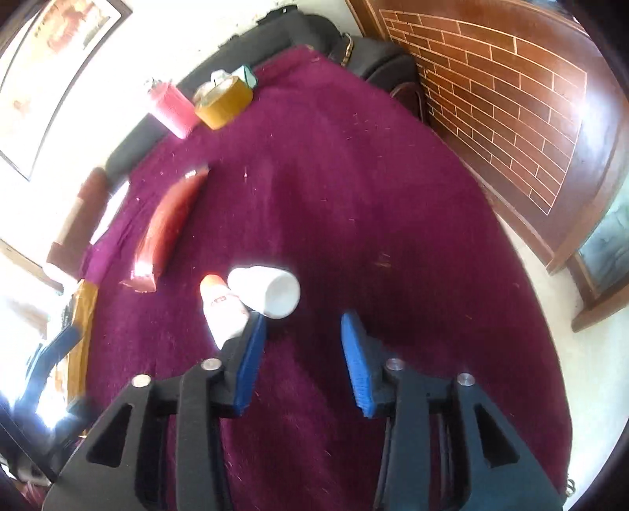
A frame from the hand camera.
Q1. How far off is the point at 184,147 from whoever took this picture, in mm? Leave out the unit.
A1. 422

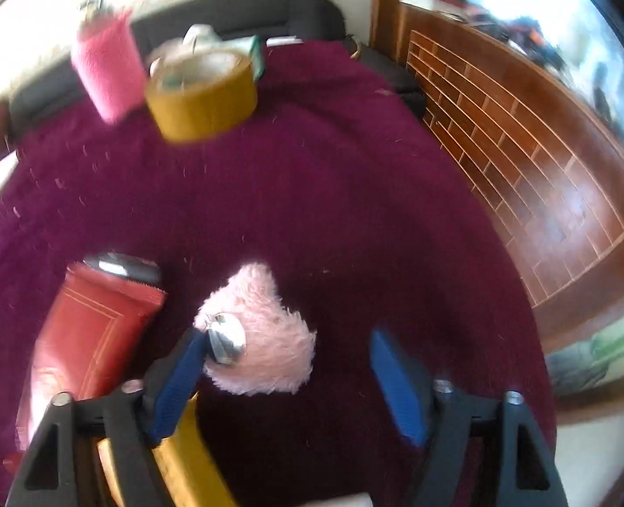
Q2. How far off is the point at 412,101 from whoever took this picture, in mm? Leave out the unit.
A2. 772

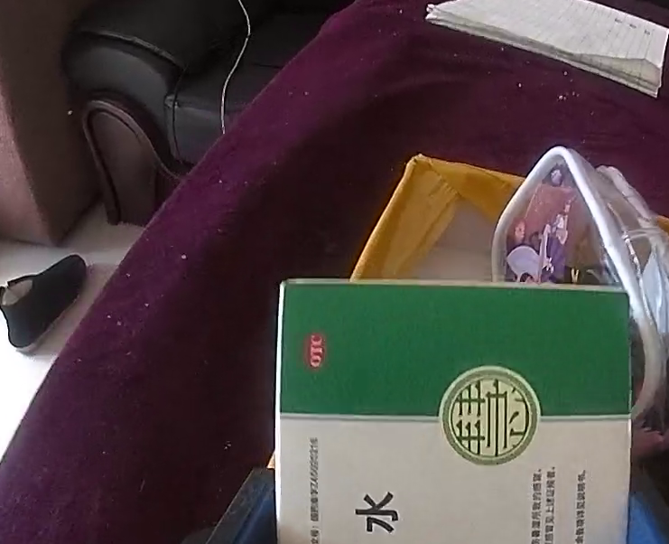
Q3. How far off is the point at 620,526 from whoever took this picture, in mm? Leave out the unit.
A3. 87

